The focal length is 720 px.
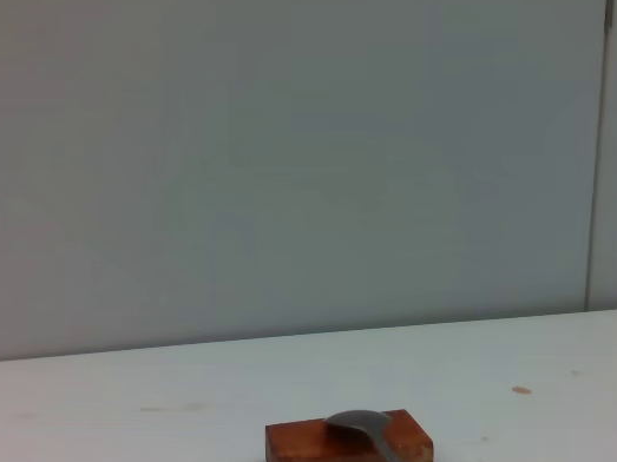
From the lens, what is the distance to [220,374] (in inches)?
15.30

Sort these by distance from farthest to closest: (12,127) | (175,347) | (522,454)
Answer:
1. (175,347)
2. (12,127)
3. (522,454)

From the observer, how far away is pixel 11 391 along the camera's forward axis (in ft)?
1.215

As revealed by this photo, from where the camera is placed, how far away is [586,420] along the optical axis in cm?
33.3

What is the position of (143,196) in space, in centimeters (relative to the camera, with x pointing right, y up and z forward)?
(-9.4, 2.0, 40.7)

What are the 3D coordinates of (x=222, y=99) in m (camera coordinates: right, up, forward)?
(-0.049, 0.074, 0.403)

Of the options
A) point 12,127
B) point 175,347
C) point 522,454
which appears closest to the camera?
point 522,454

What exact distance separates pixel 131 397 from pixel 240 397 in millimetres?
55

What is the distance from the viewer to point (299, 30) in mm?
403

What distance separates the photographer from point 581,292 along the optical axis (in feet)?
1.608

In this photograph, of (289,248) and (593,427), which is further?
(289,248)

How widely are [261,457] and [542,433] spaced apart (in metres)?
0.123

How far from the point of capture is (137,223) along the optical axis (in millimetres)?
410

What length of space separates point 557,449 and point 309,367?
13.8 centimetres

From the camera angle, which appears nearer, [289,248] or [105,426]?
[105,426]

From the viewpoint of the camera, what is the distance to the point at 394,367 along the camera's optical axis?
1.299 ft

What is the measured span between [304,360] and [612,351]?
0.173m

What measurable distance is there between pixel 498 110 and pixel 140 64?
0.704 feet

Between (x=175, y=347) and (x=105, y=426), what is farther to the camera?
(x=175, y=347)

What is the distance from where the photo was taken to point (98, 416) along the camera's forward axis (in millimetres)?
343

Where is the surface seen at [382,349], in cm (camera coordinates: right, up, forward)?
(4.3, -6.9, 42.2)

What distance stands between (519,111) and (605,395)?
17.7 cm

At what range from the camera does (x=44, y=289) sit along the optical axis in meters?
0.408
